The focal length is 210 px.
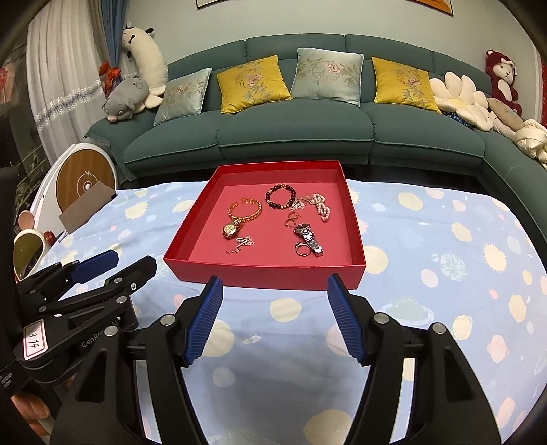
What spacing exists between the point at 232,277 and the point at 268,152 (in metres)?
0.747

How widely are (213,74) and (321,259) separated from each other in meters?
1.490

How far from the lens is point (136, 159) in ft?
3.342

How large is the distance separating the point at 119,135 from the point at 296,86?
115.7 centimetres

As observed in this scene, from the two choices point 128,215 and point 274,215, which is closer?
point 274,215

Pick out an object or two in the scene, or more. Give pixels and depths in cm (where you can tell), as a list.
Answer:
- pink pearl strand (322, 206)
- gold watch (230, 230): 31.3 cm
- small mirror (27, 252)
- gold bracelet (244, 211)
- dark bead bracelet (280, 196)
- silver watch (308, 236): 28.5 cm

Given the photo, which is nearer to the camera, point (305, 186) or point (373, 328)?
point (373, 328)

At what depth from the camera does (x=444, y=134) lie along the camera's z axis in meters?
0.671

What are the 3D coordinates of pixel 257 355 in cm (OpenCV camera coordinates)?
(-1.7, 13.7, 18.6)

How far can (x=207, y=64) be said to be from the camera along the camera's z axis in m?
1.199

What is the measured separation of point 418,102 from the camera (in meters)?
0.832

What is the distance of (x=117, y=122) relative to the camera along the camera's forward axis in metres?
0.975

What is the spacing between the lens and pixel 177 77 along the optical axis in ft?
4.209

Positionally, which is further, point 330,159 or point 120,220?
point 330,159

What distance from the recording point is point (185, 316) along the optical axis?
76mm

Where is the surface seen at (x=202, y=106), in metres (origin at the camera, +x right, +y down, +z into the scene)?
(-0.487, -0.788, 1.220)

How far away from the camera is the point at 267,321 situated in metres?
0.214

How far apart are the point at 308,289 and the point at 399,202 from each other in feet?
0.786
